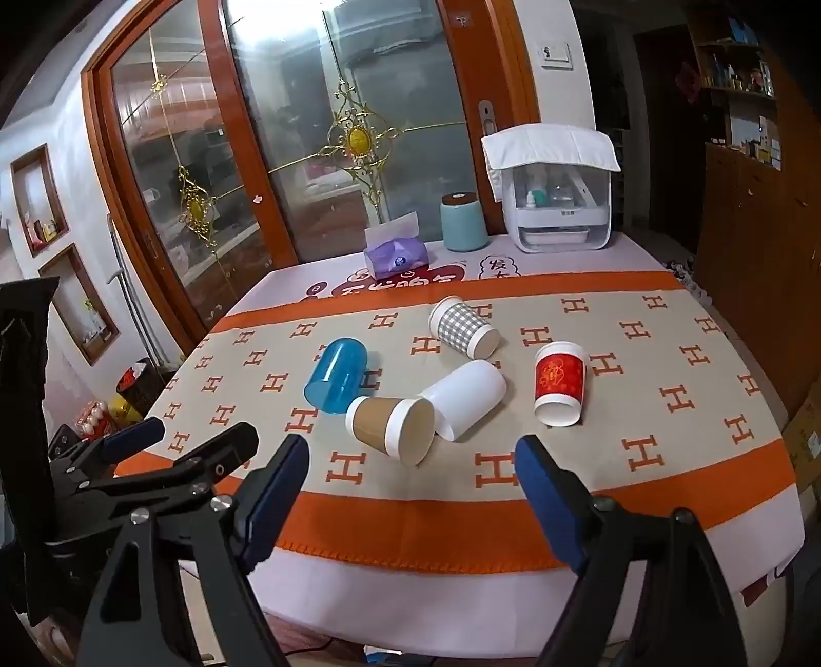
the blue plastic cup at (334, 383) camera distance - 15 in
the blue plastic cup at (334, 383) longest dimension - 4 in
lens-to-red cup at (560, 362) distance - 13 in
